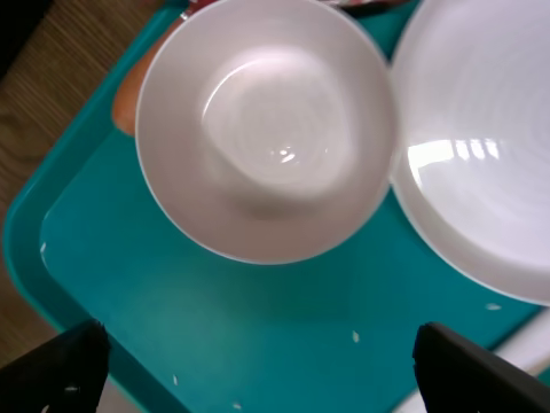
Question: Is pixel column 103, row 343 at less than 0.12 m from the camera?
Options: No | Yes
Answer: Yes

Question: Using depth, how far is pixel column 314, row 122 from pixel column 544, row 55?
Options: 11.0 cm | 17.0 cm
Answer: 11.0 cm

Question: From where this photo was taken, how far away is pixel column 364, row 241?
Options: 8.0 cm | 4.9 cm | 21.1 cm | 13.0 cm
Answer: 21.1 cm

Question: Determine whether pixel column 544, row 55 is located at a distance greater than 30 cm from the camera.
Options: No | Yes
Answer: No

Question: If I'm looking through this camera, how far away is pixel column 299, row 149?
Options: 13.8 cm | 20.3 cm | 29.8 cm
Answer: 20.3 cm

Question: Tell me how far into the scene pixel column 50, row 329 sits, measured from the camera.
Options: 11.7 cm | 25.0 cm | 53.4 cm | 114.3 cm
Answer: 25.0 cm

